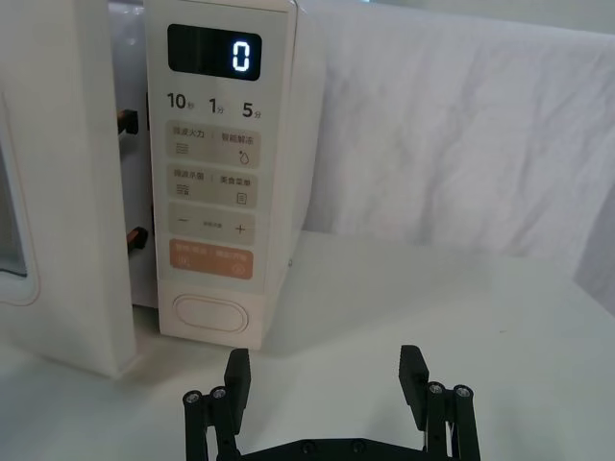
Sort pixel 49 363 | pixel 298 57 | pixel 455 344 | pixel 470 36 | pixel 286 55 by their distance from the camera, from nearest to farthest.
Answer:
1. pixel 286 55
2. pixel 298 57
3. pixel 49 363
4. pixel 455 344
5. pixel 470 36

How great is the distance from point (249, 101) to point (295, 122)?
0.047 metres

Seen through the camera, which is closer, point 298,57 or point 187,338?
point 298,57

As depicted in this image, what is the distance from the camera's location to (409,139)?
0.554 m

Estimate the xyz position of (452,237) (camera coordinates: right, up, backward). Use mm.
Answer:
(233, -7, -605)

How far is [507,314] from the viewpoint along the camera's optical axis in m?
0.401

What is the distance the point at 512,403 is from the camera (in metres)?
0.287

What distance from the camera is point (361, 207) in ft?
1.954

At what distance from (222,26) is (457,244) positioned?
1.691 feet

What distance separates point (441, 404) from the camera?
0.143m

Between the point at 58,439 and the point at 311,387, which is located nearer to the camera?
the point at 58,439

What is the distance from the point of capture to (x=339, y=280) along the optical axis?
422 millimetres

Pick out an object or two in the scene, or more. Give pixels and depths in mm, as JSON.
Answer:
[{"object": "button", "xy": [209, 313], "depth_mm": 278}, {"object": "orange key", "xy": [212, 260], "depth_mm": 258}]

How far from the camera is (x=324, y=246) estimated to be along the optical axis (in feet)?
1.632

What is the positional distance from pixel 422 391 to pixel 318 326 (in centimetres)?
20.0

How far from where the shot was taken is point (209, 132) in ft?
0.733

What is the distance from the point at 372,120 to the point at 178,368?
0.421 m

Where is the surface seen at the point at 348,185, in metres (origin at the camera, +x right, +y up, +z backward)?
(0.064, 0.073, -0.583)
